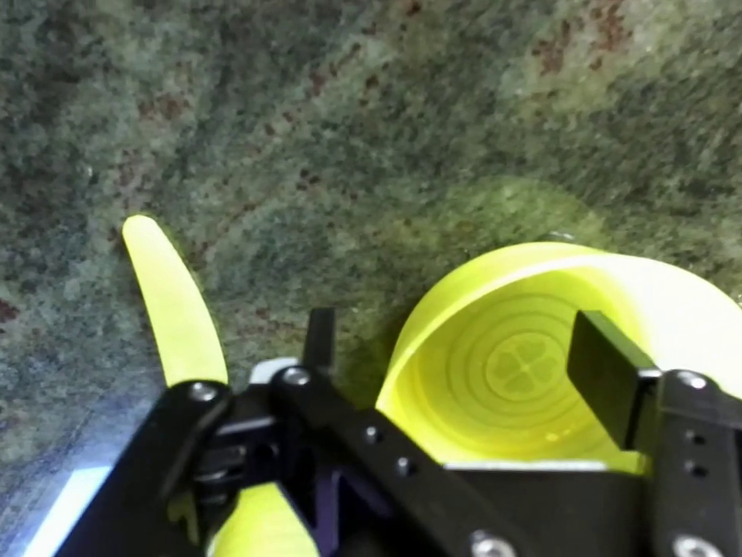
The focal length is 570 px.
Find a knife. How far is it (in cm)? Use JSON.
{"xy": [178, 316], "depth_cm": 20.0}
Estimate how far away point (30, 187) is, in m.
0.184
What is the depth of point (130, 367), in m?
0.211
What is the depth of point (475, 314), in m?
0.198
